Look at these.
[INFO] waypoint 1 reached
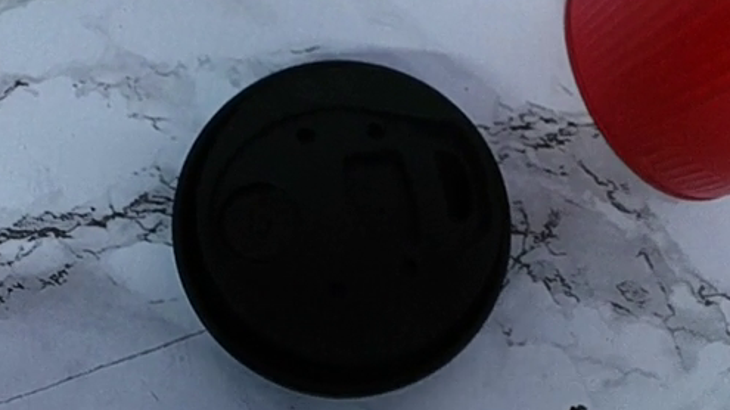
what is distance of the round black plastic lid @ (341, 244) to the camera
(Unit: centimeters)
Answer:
around 11.5 centimetres
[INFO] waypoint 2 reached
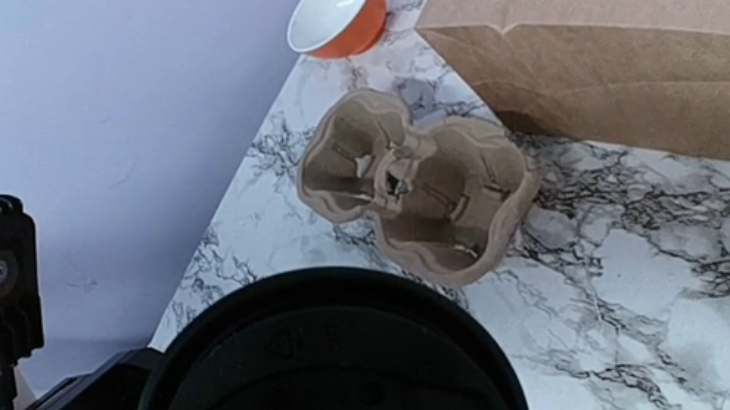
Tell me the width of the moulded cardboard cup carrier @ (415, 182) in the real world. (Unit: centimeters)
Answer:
around 9.7 centimetres
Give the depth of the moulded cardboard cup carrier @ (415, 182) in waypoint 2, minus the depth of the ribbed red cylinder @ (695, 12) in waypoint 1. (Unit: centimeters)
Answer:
23.5 centimetres
